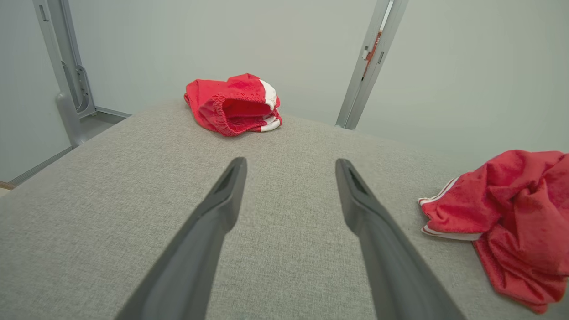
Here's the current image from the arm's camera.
[request] How far apart, point to point, are the point at (x=290, y=130) and the pale wall @ (x=471, y=64)?
(A) 13.6in
(B) 24.3in
[reply] (B) 24.3in
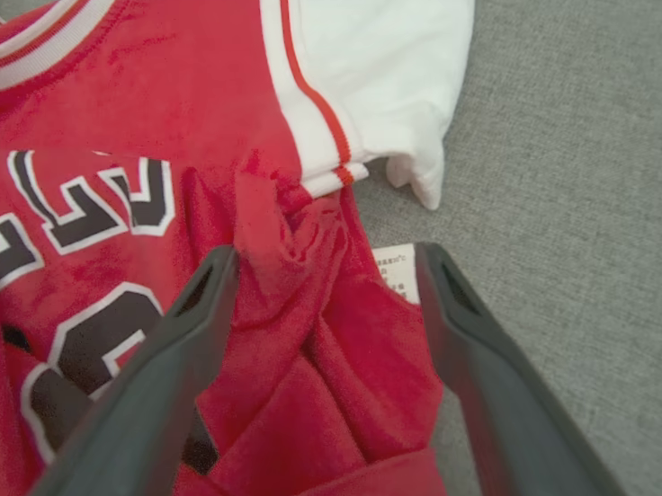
[request] How far apart, point to point, are the point at (x=22, y=78) and the small white care label @ (x=398, y=269)?
(A) 3.0in
(B) 6.5in
[reply] (B) 6.5in
